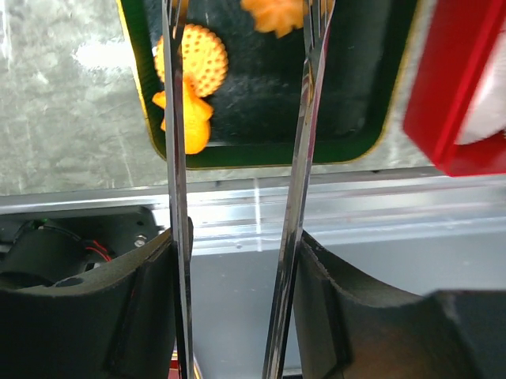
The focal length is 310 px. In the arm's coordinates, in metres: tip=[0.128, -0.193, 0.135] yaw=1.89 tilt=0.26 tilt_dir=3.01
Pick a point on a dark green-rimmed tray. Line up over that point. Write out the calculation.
Dark green-rimmed tray: pixel (255, 103)
Where the gripper would land: (228, 120)
Error right in the picture ~ 0.021 m
Error up in the picture ~ 0.014 m
Picture right, in the arm's axes = (cos(yaw), sin(yaw)) = (cos(1.89), sin(1.89)) = (-0.314, 0.949)
Picture up, in the arm's axes = (-sin(yaw), cos(yaw)) = (-0.949, -0.314)
Move = error right * picture right + error up * picture up = 0.021 * (-0.314, 0.949) + 0.014 * (-0.949, -0.314) = (-0.020, 0.016) m
New position = tip + move = (0.128, -0.193) + (-0.020, 0.016) = (0.108, -0.177) m
Length of the move = sqrt((-0.020)**2 + 0.016**2) = 0.026 m
Lined up before moving (within 0.02 m)? 0.026 >= 0.02, so no
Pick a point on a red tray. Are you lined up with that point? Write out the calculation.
Red tray: pixel (466, 28)
Where the gripper would land: (228, 120)
Error right in the picture ~ 0.143 m
Error up in the picture ~ 0.072 m
Picture right, in the arm's axes = (cos(yaw), sin(yaw)) = (cos(1.89), sin(1.89)) = (-0.314, 0.949)
Picture up, in the arm's axes = (-sin(yaw), cos(yaw)) = (-0.949, -0.314)
Move = error right * picture right + error up * picture up = 0.143 * (-0.314, 0.949) + 0.072 * (-0.949, -0.314) = (-0.113, 0.113) m
New position = tip + move = (0.128, -0.193) + (-0.113, 0.113) = (0.015, -0.080) m
Length of the move = sqrt((-0.113)**2 + 0.113**2) = 0.160 m
Lined up (within 0.02 m)? 0.160 >= 0.02, so no
